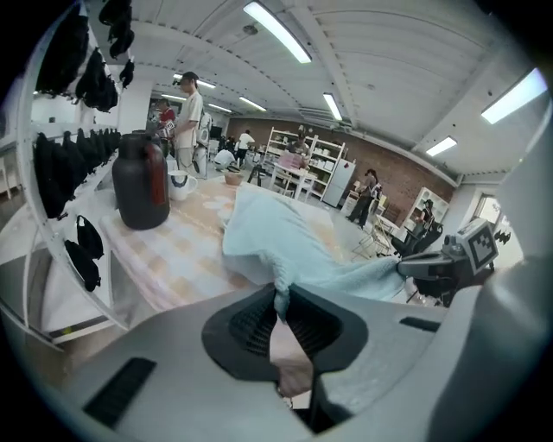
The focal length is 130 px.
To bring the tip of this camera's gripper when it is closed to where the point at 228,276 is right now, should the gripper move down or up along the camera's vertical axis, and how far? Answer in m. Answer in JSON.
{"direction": "down", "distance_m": 0.059}

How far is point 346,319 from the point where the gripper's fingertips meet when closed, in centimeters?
6.3

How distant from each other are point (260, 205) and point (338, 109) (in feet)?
11.844

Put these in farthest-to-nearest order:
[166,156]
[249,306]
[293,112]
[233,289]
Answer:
[293,112] > [166,156] > [233,289] > [249,306]

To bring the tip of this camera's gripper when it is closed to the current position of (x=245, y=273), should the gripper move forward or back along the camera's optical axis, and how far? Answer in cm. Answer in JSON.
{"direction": "forward", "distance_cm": 13.4}

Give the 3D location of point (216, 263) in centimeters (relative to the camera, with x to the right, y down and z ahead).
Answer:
(-12.6, 9.3, 24.6)

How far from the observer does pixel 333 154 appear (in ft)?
12.699

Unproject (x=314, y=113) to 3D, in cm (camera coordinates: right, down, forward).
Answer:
(120.8, -352.8, 356.9)

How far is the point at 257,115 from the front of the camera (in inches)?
194.75

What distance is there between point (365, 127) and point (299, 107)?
2284mm

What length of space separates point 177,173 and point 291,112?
18.493 feet

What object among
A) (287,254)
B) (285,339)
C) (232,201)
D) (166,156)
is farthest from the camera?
(166,156)

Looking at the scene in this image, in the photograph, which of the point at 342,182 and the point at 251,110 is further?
the point at 251,110

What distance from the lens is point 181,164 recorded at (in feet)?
4.236

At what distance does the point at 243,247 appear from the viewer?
30.2cm

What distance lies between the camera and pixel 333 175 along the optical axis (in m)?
3.896

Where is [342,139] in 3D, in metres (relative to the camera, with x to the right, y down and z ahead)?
(2.177, -2.684, 3.727)

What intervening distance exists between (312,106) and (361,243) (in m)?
4.300

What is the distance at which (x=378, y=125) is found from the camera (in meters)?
2.669

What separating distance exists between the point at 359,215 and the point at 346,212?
444 mm

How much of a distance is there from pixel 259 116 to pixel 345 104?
13.093 feet

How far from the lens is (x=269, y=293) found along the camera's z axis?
8.9 centimetres

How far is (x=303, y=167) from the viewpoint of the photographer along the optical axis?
2.423 meters

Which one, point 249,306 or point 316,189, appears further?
point 316,189

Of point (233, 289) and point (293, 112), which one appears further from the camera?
point (293, 112)

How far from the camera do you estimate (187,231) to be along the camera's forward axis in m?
0.292

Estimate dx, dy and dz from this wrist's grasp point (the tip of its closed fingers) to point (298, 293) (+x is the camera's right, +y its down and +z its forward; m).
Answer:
(0.007, 0.000, -0.026)
